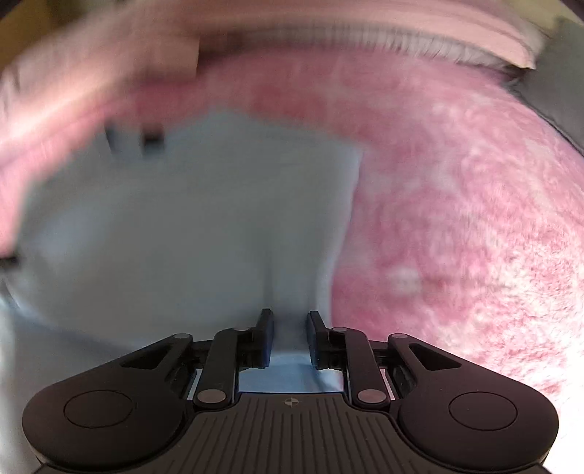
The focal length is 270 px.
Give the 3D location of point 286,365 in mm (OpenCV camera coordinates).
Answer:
(0, 67, 147)

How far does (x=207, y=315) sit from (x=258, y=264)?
0.05 metres

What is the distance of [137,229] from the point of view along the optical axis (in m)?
0.19

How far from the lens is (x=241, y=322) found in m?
0.16

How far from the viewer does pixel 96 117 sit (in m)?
0.35

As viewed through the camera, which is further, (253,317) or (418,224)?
(418,224)

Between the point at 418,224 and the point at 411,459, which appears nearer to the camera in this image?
the point at 411,459

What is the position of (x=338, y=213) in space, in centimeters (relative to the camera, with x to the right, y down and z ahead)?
(4.4, -3.1, 22.1)

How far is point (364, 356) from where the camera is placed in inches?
2.99

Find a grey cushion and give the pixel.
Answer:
[558, 80]

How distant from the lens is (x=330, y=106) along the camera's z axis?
0.30m

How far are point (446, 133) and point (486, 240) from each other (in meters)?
0.16

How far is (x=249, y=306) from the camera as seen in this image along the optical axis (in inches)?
6.43

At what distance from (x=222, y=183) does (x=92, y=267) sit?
5.05 inches

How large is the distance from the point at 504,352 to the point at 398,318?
0.11 meters

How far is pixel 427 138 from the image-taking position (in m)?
0.27

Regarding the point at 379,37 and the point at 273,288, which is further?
the point at 379,37

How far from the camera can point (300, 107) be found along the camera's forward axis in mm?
306
